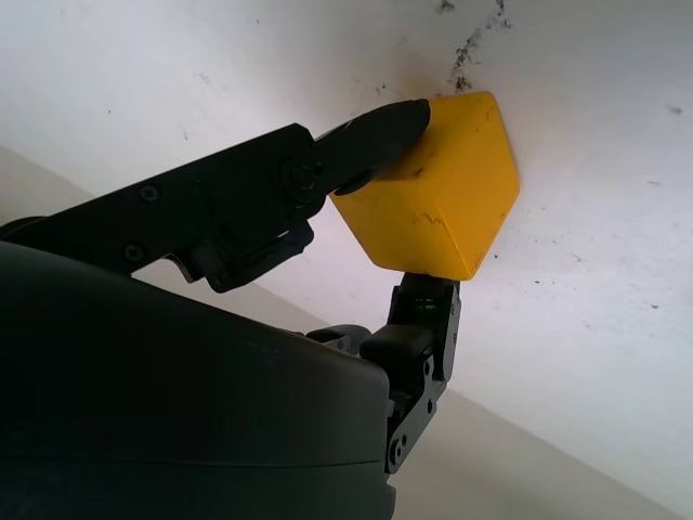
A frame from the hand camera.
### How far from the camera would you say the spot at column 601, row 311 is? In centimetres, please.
about 24.2 cm

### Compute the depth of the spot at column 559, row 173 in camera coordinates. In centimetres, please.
about 16.4 cm

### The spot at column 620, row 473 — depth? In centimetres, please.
about 64.9 cm

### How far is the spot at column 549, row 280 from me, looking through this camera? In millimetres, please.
about 239 mm

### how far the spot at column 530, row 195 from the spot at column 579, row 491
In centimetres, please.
about 91.5 cm

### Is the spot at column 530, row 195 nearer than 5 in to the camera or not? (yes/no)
no

